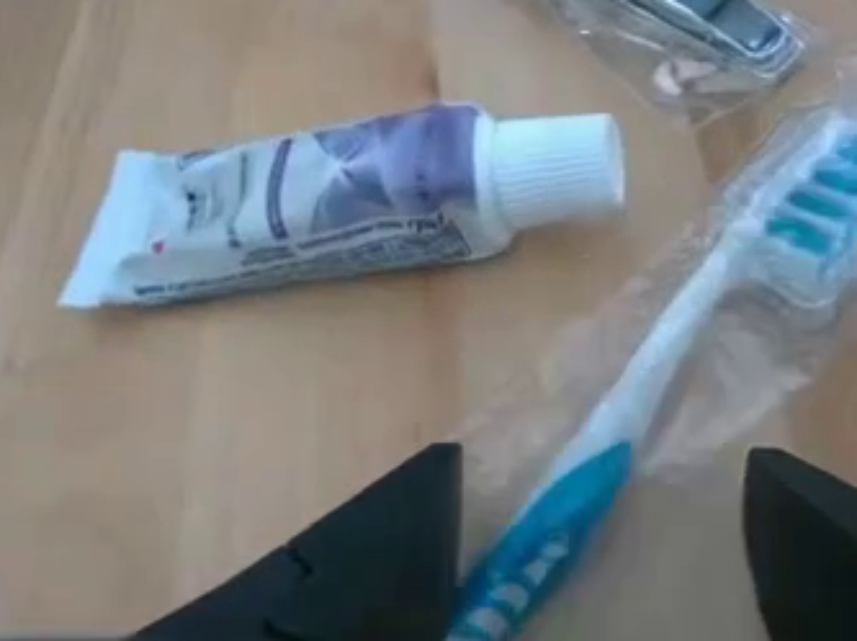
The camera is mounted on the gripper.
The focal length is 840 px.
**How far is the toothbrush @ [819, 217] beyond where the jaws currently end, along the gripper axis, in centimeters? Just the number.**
2

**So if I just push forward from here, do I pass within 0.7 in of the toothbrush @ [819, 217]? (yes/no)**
no

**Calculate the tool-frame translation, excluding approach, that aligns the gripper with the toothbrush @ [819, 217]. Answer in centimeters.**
right: 3, up: 3

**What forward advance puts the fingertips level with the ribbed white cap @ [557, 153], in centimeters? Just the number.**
3

